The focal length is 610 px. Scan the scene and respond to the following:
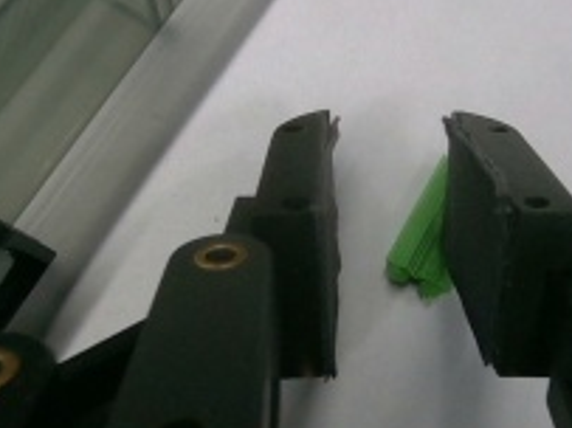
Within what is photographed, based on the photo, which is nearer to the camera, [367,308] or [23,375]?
[23,375]

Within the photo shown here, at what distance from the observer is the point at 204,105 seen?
4.62 inches

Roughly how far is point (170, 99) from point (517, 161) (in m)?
0.065

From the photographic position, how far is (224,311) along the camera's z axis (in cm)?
6.7

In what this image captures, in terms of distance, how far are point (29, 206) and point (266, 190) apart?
48mm

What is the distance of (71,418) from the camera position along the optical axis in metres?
0.067

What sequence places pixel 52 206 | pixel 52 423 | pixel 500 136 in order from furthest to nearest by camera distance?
pixel 52 206
pixel 500 136
pixel 52 423

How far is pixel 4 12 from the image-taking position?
0.073 metres

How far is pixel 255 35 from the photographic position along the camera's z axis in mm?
121

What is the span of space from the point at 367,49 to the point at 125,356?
0.079 meters

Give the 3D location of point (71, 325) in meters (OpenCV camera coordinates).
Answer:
(-0.036, 0.019, 0.107)

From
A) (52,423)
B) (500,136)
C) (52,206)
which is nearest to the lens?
(52,423)

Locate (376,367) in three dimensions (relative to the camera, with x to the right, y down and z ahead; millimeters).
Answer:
(16, 27, 108)

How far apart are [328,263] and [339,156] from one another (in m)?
0.037

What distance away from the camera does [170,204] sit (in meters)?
0.113

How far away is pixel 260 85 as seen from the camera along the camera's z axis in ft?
0.390

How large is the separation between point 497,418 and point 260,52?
3.23 inches

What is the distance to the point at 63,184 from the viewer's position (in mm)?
112

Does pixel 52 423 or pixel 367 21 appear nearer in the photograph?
pixel 52 423

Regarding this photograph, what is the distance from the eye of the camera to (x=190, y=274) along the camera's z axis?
73 mm

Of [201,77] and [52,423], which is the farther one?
[201,77]

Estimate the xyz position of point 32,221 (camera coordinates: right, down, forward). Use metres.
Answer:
(-0.043, 0.001, 0.110)
